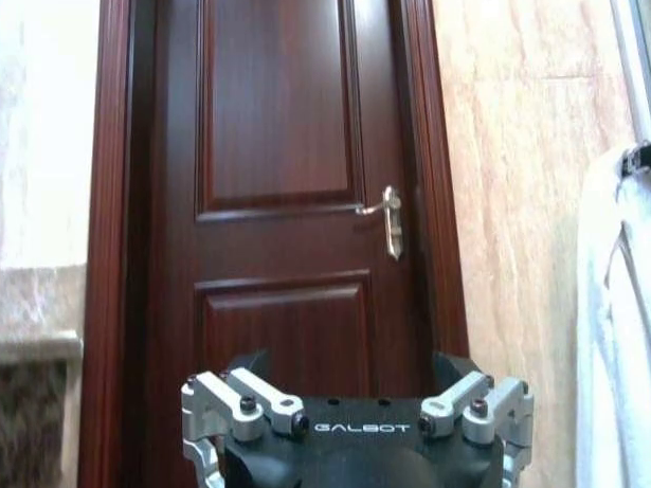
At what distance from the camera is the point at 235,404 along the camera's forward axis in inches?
6.00

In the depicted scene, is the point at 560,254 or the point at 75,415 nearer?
the point at 75,415

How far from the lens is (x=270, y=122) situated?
0.957 metres

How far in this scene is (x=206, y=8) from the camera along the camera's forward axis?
39.75 inches

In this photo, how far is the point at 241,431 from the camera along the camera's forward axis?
142 mm

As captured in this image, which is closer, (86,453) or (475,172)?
(86,453)

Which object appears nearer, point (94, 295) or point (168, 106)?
point (94, 295)

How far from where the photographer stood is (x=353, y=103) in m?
0.972

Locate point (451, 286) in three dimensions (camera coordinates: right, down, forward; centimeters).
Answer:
(29.1, 7.3, 77.9)

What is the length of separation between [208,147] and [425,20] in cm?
63.2

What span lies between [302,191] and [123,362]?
1.686 feet

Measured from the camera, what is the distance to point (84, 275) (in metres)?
0.769

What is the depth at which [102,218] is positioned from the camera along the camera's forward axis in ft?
2.582

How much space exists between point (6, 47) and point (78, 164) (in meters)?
0.309

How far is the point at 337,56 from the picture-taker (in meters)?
0.995

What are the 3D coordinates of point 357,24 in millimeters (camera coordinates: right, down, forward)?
(95, -487, 1011)

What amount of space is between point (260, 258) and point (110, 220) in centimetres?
34.5
